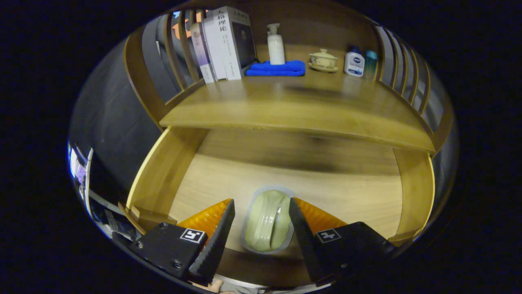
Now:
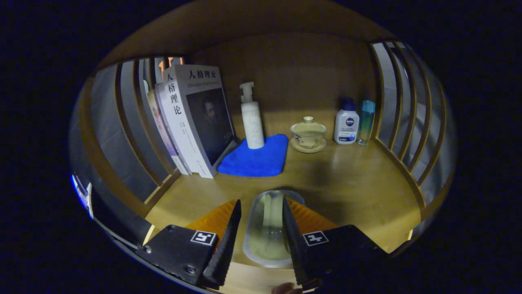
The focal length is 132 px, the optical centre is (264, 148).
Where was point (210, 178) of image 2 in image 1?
[238, 79]
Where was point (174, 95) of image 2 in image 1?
[223, 21]
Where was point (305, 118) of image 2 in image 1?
[321, 49]
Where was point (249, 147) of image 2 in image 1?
[272, 63]
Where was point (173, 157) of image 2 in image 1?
[203, 66]
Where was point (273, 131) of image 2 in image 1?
[291, 57]
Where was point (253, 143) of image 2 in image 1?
[275, 60]
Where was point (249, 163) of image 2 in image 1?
[276, 67]
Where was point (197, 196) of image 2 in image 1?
[226, 88]
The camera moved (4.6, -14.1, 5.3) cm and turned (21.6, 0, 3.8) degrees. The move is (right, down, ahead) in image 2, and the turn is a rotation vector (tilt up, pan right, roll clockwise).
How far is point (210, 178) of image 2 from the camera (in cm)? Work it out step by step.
Match in image 1: (238, 79)
Lens distortion: too large to triangulate
Estimated depth ≈ 25.4 cm
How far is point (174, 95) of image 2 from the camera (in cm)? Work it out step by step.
Match in image 1: (223, 21)
Lens distortion: too large to triangulate
Estimated depth ≈ 16.7 cm
